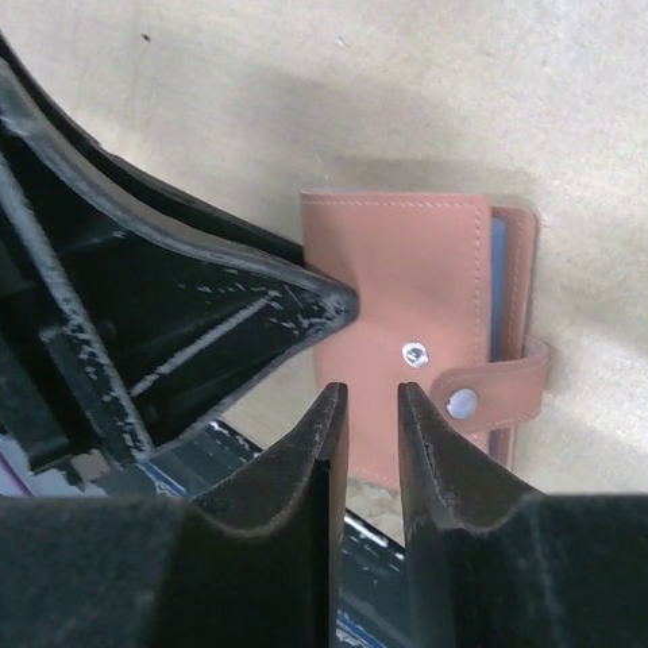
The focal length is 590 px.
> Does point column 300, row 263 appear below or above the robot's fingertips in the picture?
above
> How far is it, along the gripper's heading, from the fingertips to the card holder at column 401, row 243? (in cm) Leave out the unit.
5.2
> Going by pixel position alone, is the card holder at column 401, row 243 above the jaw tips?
yes
